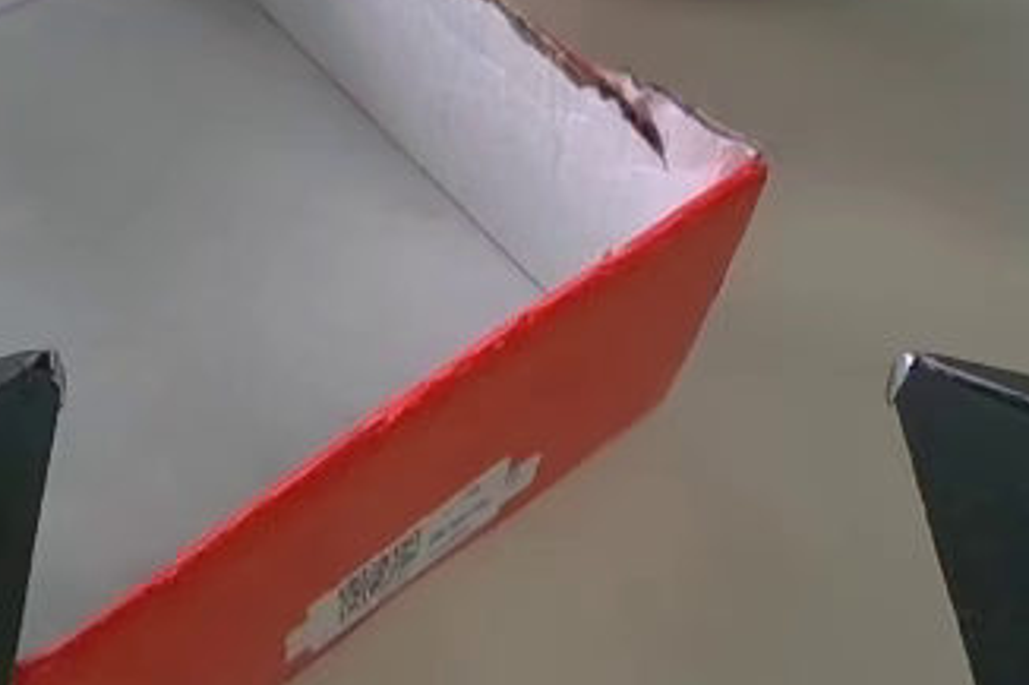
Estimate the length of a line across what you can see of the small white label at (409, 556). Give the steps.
Physical size ~ 5.8 cm
Opposite edges: (289, 648), (537, 459)
Size in the image = sqrt((537 - 289)**2 + (648 - 459)**2) = 312 px
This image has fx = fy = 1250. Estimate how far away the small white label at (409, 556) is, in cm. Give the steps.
Distance = focal length * physical size / size in the image = 1250 * 5.8 / 312 = 23.2 cm
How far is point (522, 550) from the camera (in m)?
0.255
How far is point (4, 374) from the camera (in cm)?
9.2
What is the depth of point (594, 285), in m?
0.186
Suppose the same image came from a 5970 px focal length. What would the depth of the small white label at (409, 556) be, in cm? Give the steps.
Distance = focal length * physical size / size in the image = 5970 * 5.8 / 312 = 111.0 cm
